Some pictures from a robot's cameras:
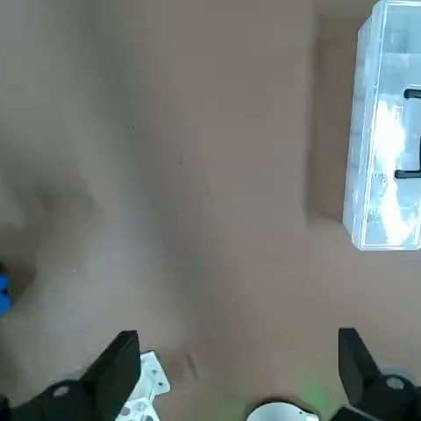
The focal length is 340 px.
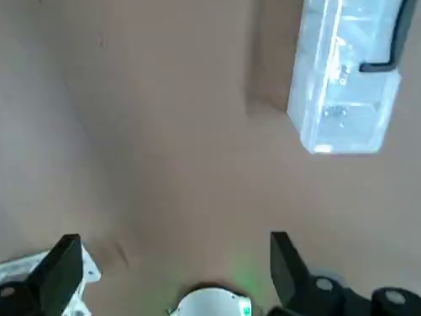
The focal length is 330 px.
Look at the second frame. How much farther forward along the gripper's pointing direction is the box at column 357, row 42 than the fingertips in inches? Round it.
11 inches
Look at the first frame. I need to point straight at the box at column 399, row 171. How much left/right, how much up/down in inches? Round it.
Right by 8 inches, up by 3 inches
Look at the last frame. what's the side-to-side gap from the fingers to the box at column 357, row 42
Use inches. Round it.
Right by 8 inches
